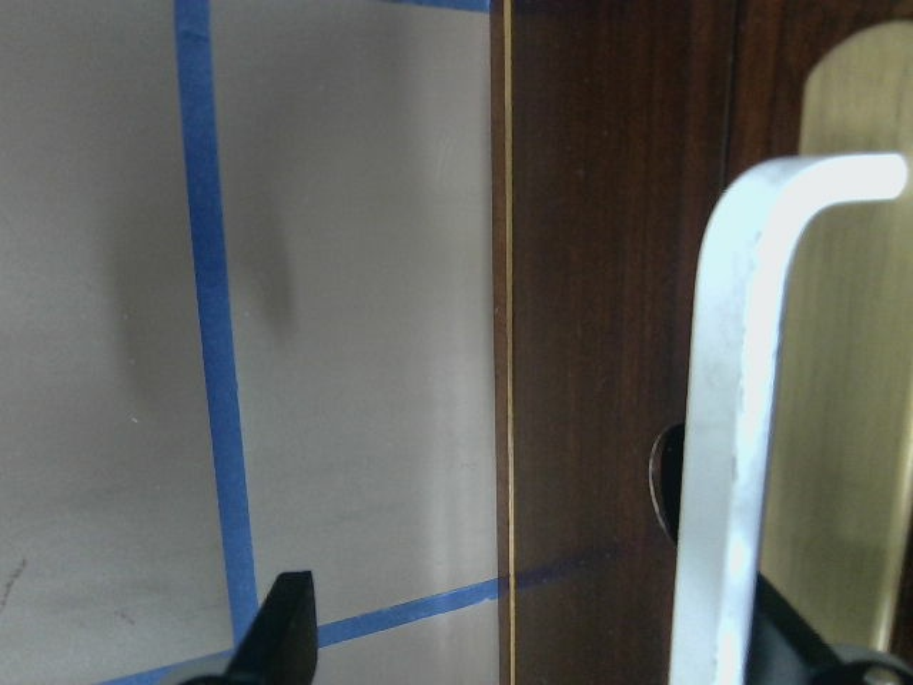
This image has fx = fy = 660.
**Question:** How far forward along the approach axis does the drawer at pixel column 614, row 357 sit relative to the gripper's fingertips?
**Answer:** About 4.3 centimetres, forward only.

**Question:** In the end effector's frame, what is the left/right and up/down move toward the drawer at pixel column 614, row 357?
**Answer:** Go 3.3 centimetres to the right and 4.9 centimetres up.

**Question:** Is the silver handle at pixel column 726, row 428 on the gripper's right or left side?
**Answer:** Right, judging by the image.

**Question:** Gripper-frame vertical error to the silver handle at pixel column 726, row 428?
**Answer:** Should be 4.9 centimetres up.

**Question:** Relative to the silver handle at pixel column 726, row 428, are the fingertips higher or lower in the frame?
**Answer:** The fingertips are lower in the frame.

